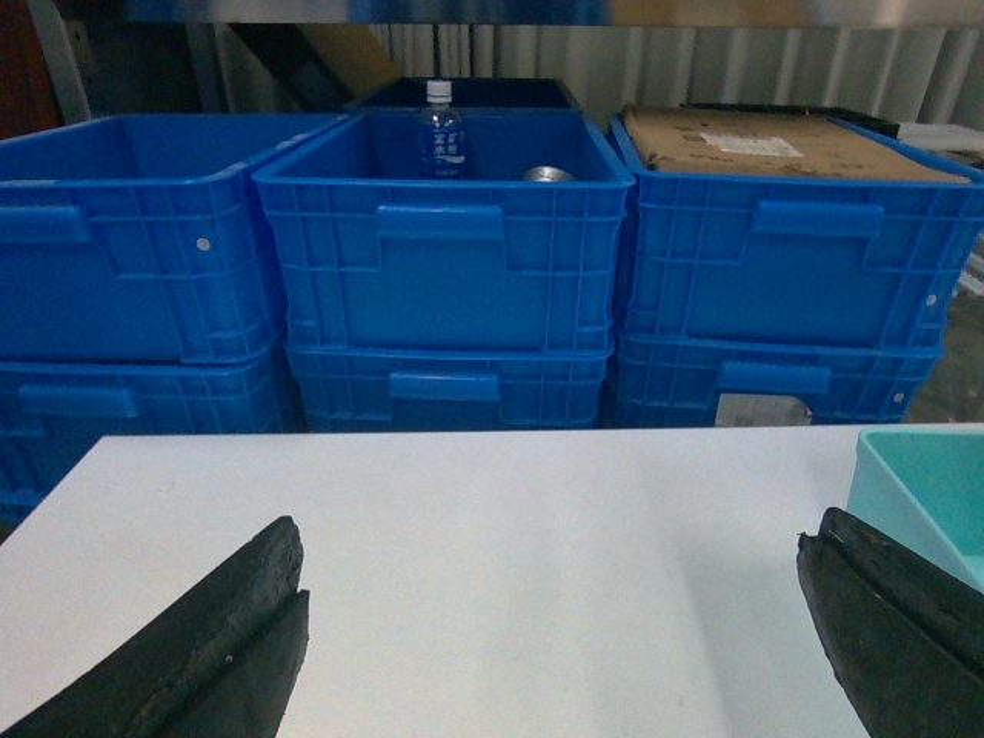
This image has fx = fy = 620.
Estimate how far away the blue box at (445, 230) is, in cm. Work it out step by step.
Real size ≈ 28.8 cm
Endpoints: (275, 230), (617, 230)
Apparent size = 617 - 275 = 342 px
Depth = focal length · real size / apparent size = 620 · 28.8 / 342 = 52.2 cm
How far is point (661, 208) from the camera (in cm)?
54.7
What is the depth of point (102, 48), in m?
0.883
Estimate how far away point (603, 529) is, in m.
0.455
